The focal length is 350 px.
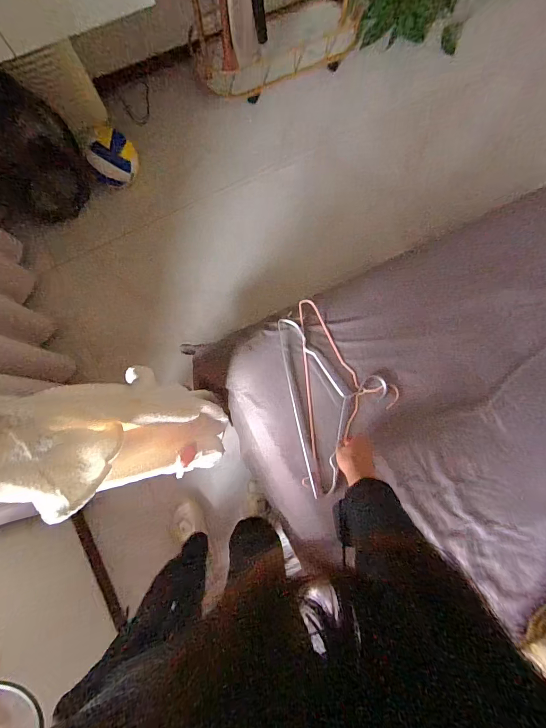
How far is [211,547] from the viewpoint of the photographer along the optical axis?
47.50 inches

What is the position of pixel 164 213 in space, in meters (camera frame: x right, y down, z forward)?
(-0.496, -0.691, 1.617)

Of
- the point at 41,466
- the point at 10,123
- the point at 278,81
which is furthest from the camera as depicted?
the point at 278,81

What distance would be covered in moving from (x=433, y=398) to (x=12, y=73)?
1565mm

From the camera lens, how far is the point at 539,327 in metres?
0.905

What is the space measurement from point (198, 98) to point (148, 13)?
30.0 cm

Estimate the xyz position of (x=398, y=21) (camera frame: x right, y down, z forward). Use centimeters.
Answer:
(54.7, -149.8, 154.3)

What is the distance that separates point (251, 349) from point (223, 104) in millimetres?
1306

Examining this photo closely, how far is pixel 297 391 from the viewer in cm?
79.5

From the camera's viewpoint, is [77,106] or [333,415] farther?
[77,106]

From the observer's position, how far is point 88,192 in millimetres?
1435

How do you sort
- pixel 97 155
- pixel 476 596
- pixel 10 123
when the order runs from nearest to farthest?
pixel 476 596, pixel 10 123, pixel 97 155

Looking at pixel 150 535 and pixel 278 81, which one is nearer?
pixel 150 535

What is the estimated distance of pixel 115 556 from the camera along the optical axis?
1199 mm

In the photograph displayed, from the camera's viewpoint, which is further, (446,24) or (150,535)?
(446,24)

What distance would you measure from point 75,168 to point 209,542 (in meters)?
1.486

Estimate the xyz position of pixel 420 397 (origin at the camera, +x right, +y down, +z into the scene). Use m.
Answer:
(0.334, 0.075, 0.798)

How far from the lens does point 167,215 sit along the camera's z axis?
1.627m

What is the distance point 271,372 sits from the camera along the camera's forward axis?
2.632ft

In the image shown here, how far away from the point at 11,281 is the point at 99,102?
0.759m

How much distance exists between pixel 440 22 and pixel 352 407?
1.822 m

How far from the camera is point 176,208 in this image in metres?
1.636

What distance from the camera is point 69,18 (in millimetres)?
1021
